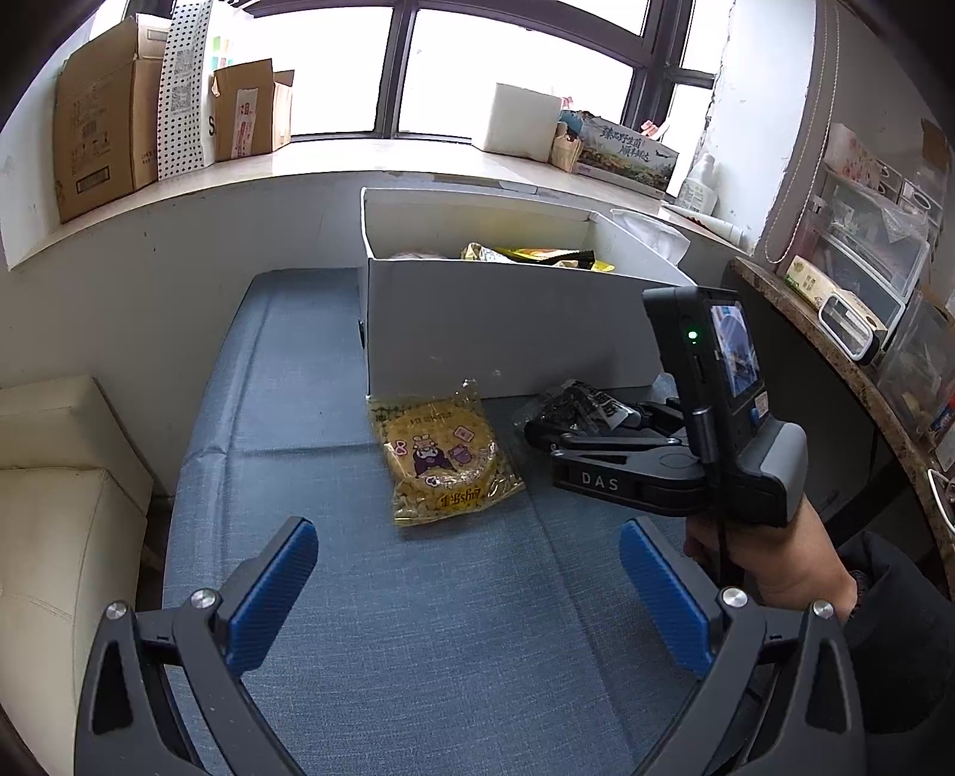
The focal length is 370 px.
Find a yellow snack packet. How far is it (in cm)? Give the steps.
Pixel: (446, 459)
Edges: (388, 465), (497, 441)
Span in pixels = sqrt((497 - 388)**2 + (465 - 441)**2) = 112 px
Actual span ~ 7.5 cm
Depth = focal length * actual span / span in pixels = 370 * 7.5 / 112 = 24.8 cm
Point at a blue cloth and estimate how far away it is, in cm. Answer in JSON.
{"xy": [489, 642], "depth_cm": 17.1}
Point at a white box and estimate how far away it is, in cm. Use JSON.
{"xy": [518, 329], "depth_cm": 25.3}
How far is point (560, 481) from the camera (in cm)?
18.9
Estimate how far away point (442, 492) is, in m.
0.214
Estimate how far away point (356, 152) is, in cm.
48.7
